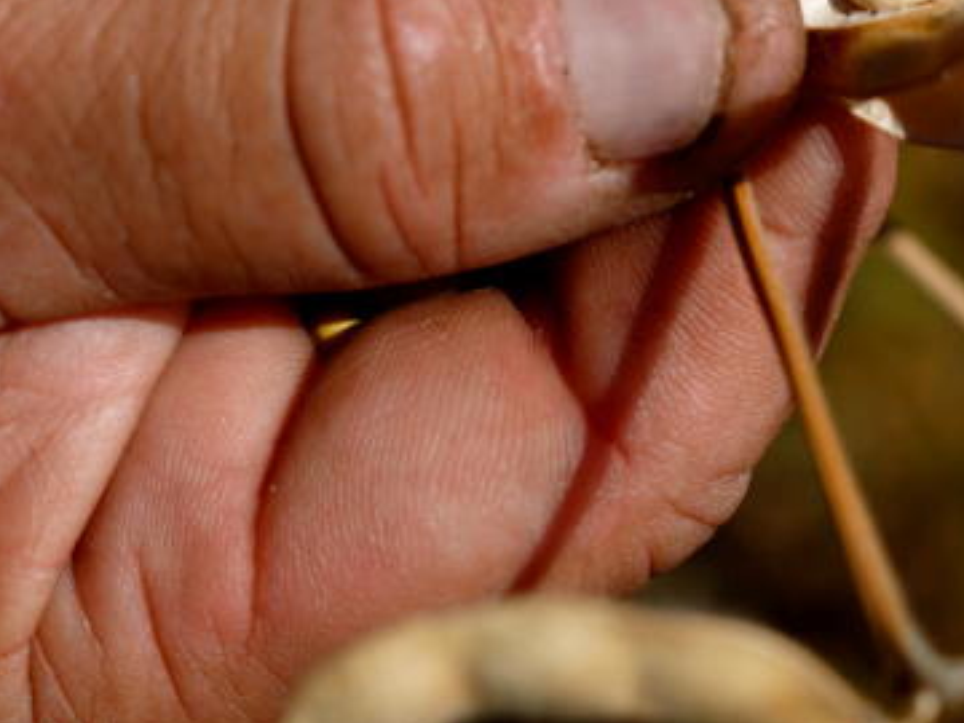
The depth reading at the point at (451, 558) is 24.9 centimeters.
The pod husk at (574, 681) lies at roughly 18.6 centimeters from the camera.
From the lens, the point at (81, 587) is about 25.1 centimeters away.
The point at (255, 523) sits 25.3 centimeters from the camera.
